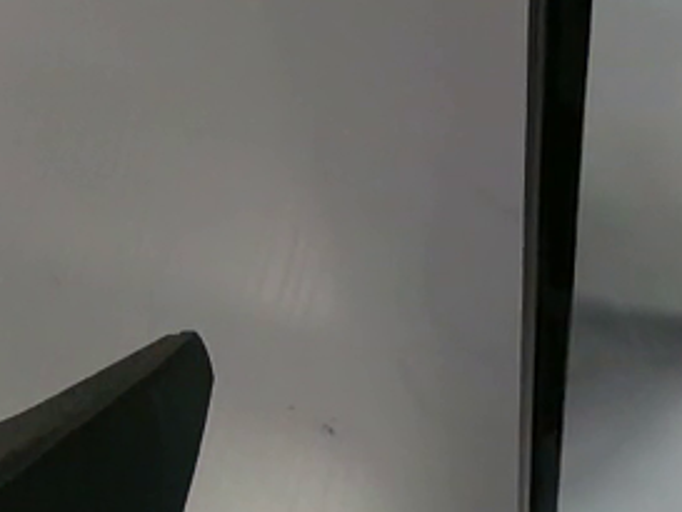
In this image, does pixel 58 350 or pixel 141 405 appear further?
pixel 58 350

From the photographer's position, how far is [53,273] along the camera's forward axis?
10.82 inches

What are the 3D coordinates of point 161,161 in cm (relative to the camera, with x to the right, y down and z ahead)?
(-4.8, -2.6, 27.7)

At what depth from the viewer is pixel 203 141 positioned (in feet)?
0.913

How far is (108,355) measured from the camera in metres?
0.277

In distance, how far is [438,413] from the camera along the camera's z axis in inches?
11.32

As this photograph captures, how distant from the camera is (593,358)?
0.139 metres

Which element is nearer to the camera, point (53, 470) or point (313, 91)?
point (53, 470)

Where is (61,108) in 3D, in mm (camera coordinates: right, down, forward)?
(-74, -39, 274)

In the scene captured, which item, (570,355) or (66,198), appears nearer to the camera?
(570,355)

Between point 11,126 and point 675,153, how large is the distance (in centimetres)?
20.0

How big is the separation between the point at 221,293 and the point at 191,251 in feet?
0.047

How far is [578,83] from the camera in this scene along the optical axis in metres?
0.109

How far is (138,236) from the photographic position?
0.909 ft

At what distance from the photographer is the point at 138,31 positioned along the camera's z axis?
275 mm

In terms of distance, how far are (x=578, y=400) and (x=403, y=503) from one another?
0.153 meters

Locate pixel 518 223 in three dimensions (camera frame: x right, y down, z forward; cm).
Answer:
(5.3, -1.0, 28.9)

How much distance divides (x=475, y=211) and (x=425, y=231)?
1.6cm

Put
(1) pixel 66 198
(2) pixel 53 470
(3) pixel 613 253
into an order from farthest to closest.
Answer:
1. (1) pixel 66 198
2. (3) pixel 613 253
3. (2) pixel 53 470

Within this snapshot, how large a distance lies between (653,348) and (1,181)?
0.625 ft

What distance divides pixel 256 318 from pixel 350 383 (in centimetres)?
3.3

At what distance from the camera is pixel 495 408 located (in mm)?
289

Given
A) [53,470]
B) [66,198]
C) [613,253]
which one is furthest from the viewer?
[66,198]
